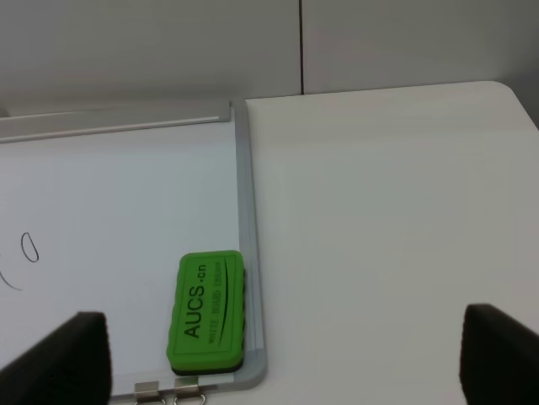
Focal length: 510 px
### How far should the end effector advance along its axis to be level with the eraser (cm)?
Roughly 25.2cm

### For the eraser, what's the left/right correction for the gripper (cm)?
Left by 4.6cm

